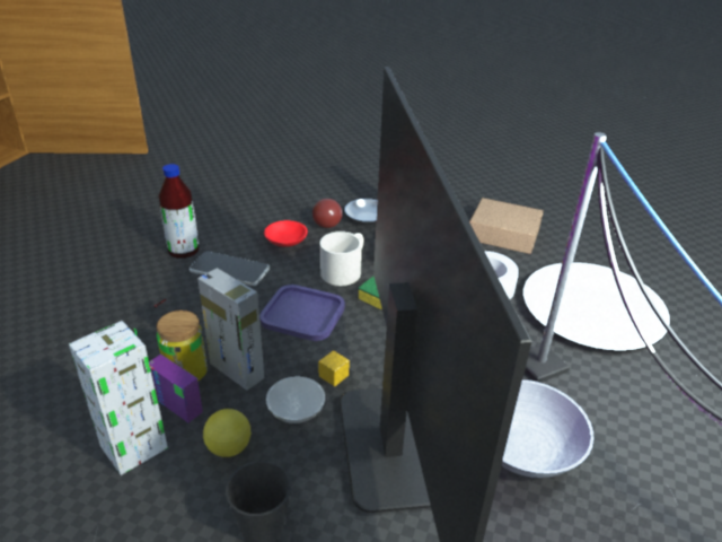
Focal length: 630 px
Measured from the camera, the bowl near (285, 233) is 141 cm away.
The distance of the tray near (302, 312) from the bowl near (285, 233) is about 28 cm.
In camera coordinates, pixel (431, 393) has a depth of 72 cm.
